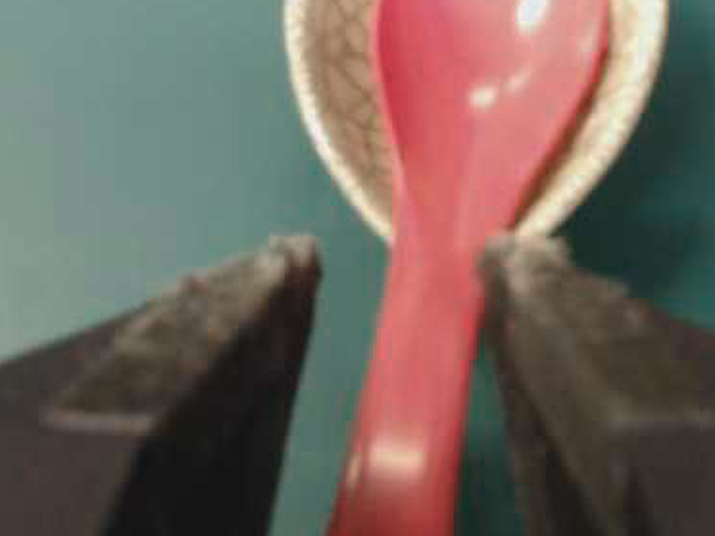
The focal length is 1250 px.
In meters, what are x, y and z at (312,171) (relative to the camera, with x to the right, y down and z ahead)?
(-0.008, -0.017, 0.218)

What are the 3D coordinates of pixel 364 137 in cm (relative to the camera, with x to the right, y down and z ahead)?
(0.1, -2.1, 20.2)

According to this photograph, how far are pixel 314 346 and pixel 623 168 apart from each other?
0.06 m

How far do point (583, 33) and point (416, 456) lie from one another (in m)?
0.08

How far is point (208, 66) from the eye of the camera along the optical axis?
230 millimetres

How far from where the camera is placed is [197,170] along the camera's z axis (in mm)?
219

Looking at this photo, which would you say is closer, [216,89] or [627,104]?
[627,104]

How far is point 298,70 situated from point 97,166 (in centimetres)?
4.5

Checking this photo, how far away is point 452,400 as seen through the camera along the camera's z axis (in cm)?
17.5

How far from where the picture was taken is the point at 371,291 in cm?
20.7

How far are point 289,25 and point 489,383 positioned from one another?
0.07 metres

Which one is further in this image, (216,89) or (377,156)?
(216,89)

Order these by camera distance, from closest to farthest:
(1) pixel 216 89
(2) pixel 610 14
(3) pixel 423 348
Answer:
(3) pixel 423 348 < (2) pixel 610 14 < (1) pixel 216 89

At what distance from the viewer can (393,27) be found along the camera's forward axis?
0.20 m

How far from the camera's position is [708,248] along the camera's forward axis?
0.21 m

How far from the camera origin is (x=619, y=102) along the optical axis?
0.19 metres

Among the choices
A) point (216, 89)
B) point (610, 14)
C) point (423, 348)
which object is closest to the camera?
point (423, 348)

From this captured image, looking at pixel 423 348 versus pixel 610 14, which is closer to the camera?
pixel 423 348

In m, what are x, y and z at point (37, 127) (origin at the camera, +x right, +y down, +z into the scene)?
(-0.057, -0.025, 0.225)

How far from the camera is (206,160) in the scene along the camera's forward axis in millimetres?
220

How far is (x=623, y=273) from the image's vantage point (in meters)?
0.20
